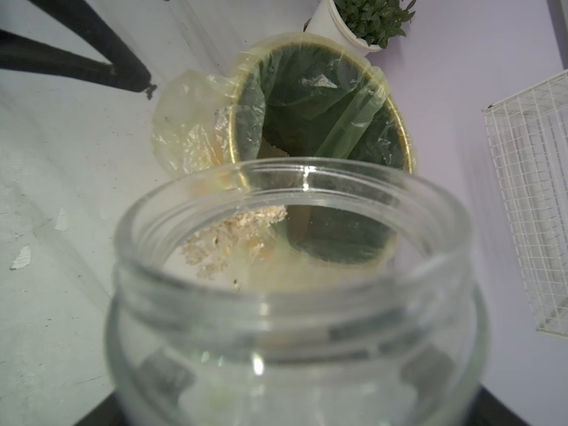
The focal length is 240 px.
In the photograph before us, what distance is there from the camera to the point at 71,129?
0.367 metres

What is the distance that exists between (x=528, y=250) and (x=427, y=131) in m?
0.284

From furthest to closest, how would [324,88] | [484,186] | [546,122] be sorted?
1. [484,186]
2. [546,122]
3. [324,88]

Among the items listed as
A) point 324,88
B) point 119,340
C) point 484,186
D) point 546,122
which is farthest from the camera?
point 484,186

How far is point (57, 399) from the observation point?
0.328 m

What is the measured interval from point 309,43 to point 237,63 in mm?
87

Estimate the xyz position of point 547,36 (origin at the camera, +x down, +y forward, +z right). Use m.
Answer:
(-0.248, 0.335, 0.398)

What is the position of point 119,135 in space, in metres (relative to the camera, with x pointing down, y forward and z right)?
(-0.116, 0.392, -0.260)

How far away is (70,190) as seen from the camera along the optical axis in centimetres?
35.8

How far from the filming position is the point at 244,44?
0.505 m

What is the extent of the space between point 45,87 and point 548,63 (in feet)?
2.451

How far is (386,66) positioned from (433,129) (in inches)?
8.02

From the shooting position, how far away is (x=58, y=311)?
33.8cm

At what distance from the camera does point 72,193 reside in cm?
35.8

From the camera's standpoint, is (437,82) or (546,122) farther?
(437,82)

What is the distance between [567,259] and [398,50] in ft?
1.672

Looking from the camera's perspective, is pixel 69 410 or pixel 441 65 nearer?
pixel 69 410

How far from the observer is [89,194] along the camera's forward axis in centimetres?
36.6

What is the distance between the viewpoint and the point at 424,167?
53.9 cm

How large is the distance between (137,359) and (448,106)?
0.618 meters

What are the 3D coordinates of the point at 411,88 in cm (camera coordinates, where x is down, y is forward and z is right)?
(-27.3, 54.4, 30.1)

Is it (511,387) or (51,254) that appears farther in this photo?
(511,387)

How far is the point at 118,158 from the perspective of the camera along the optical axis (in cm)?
38.8
